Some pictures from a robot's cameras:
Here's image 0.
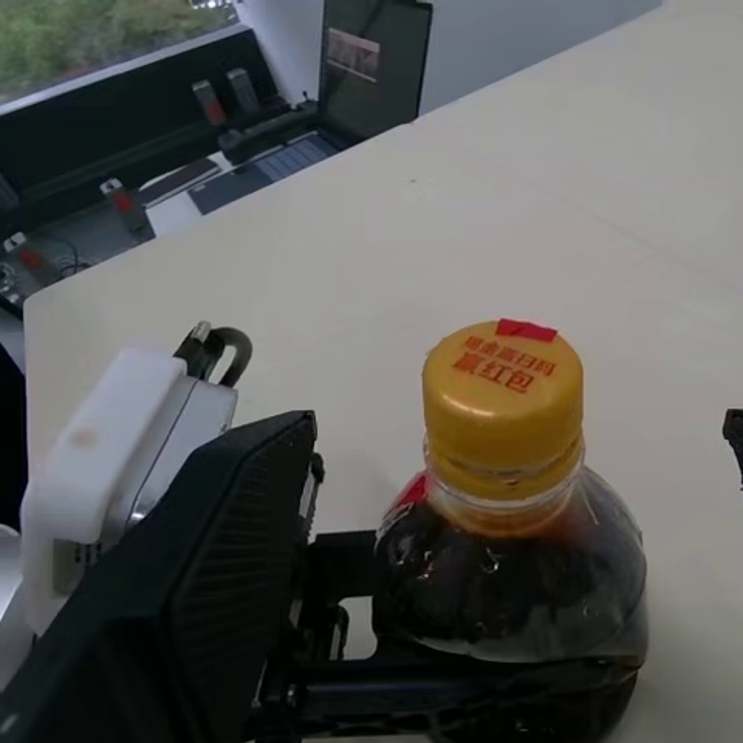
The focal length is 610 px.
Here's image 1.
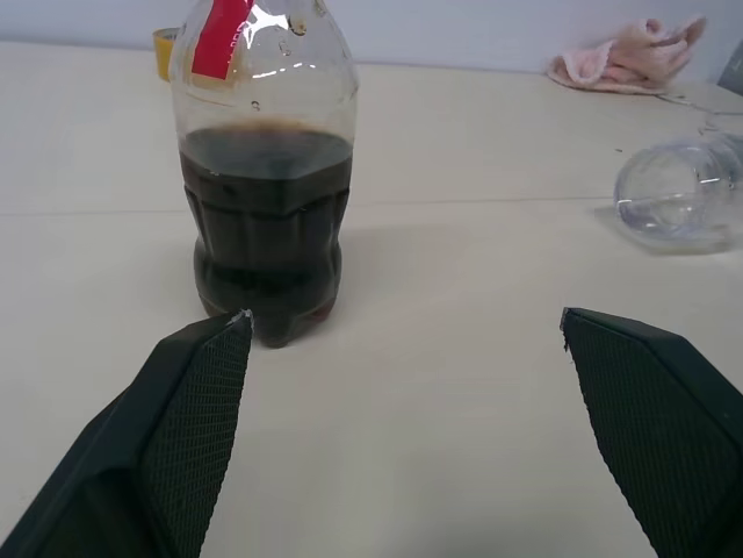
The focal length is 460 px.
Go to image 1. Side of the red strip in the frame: left.
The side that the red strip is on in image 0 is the right.
